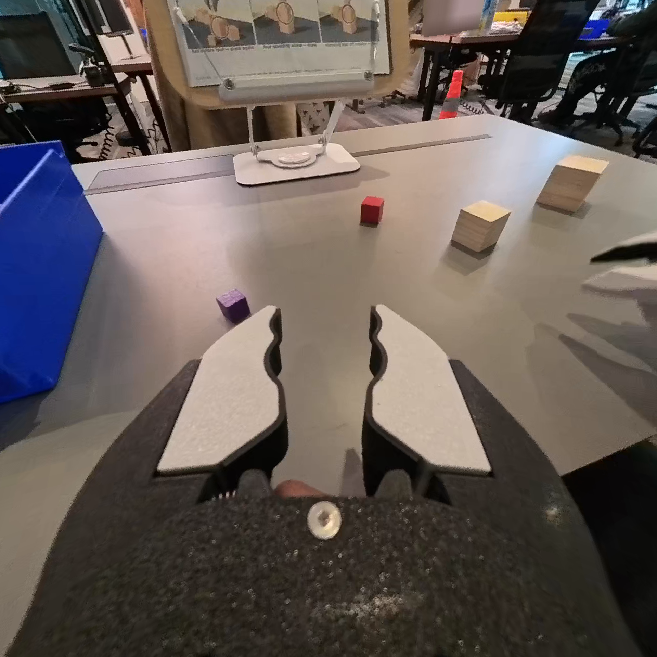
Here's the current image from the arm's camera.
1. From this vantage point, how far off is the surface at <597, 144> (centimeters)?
262.8 cm
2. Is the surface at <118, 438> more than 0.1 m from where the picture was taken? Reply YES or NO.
NO
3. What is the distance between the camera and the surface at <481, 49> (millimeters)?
2126 mm
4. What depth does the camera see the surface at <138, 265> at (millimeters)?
325 mm
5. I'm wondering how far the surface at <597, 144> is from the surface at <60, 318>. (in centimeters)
407.4 cm
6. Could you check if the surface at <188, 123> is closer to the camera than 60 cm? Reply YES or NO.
NO
